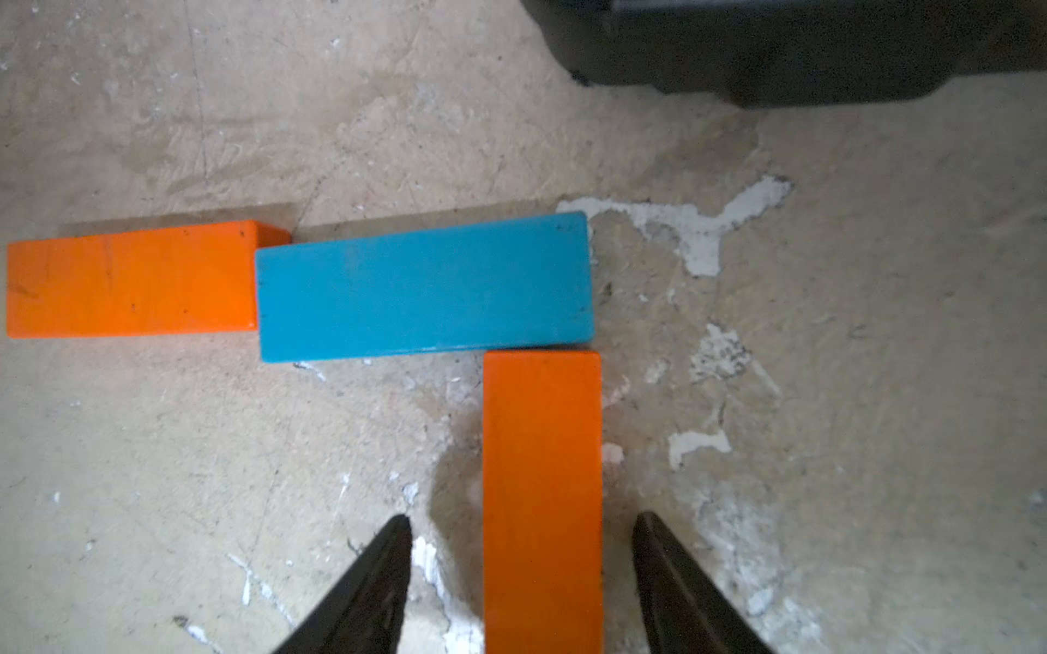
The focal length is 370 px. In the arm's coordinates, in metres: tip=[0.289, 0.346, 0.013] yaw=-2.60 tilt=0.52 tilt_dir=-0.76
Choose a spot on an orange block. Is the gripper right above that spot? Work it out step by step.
Orange block: pixel (543, 484)
Going straight down, the gripper lands at: (522, 536)
Offset right in the picture ≈ 0.006 m
Offset up in the picture ≈ 0.015 m
Picture right, in the arm's axes = (cos(yaw), sin(yaw)) = (cos(-2.60), sin(-2.60)) = (-0.857, -0.516)
Picture up, in the arm's axes = (-sin(yaw), cos(yaw)) = (0.516, -0.857)
Move = offset right * picture right + offset up * picture up = 0.006 * (-0.857, -0.516) + 0.015 * (0.516, -0.857) = (0.003, -0.016) m
New position = tip + move = (0.289, 0.346) + (0.003, -0.016) = (0.292, 0.330) m
Distance to move = sqrt(0.003^2 + (-0.016)^2) = 0.016 m
Lined up (within 0.02 m)? 0.016 < 0.02, so yes
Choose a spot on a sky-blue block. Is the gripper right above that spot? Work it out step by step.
Sky-blue block: pixel (492, 284)
Going straight down, the gripper lands at: (522, 536)
Offset right in the picture ≈ -0.007 m
Offset up in the picture ≈ 0.060 m
Picture right, in the arm's axes = (cos(yaw), sin(yaw)) = (cos(-2.60), sin(-2.60)) = (-0.857, -0.516)
Picture up, in the arm's axes = (-sin(yaw), cos(yaw)) = (0.516, -0.857)
Move = offset right * picture right + offset up * picture up = -0.007 * (-0.857, -0.516) + 0.060 * (0.516, -0.857) = (0.037, -0.048) m
New position = tip + move = (0.289, 0.346) + (0.037, -0.048) = (0.326, 0.298) m
Distance to move = sqrt(0.037^2 + (-0.048)^2) = 0.061 m
Lined up (within 0.02 m)? 0.061 >= 0.02, so no
